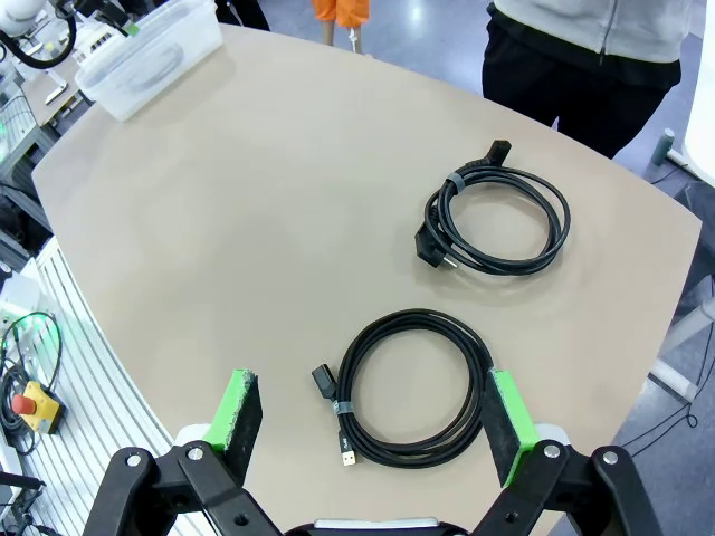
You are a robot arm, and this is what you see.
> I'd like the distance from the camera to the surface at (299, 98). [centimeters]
60.0 centimeters
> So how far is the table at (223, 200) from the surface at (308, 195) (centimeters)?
12.7 centimeters
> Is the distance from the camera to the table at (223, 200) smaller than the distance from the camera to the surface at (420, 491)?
no
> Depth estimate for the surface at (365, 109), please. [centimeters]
55.6 centimeters
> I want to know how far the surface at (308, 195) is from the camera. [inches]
19.9 inches
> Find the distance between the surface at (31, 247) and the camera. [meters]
1.778 meters
